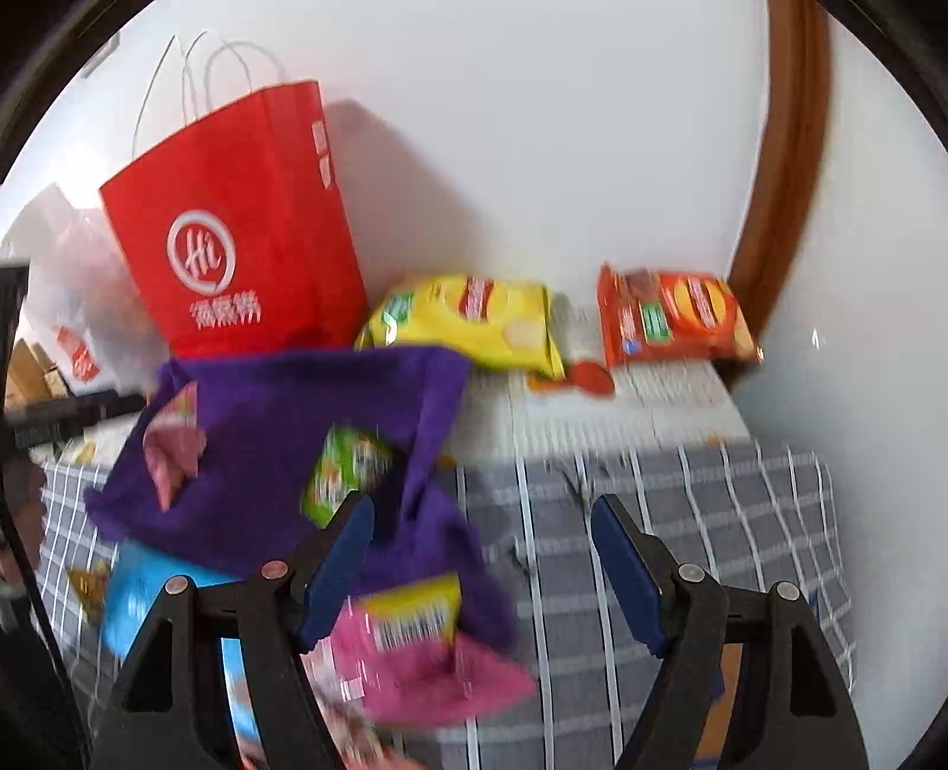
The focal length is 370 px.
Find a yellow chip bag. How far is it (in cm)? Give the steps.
Position in the image: (495, 321)
Endpoints: (382, 304), (549, 332)
Size in the image = √((549 − 382)² + (332 − 304)²) = 169 px
Real size ≈ 15.8 cm
Depth = focal length × real size / size in the image = 370 × 15.8 / 169 = 34.6 cm
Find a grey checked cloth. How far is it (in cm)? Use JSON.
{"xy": [748, 512], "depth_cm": 22.0}
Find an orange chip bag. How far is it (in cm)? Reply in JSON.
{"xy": [656, 316], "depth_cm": 33.0}
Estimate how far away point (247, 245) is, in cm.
23.1
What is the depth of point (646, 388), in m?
0.32
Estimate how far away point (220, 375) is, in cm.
31.2
